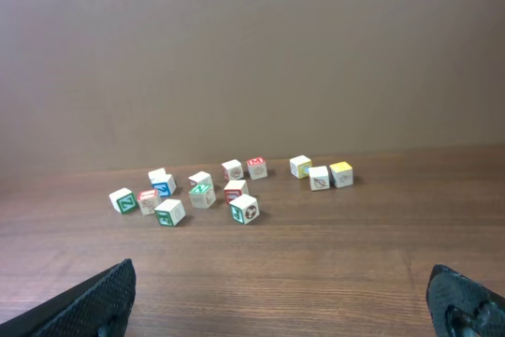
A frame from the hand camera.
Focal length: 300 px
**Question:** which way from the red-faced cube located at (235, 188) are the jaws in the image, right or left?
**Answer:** right

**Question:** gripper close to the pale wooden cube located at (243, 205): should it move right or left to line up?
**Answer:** left

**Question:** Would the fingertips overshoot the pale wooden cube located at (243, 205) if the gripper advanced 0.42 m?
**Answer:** Yes.

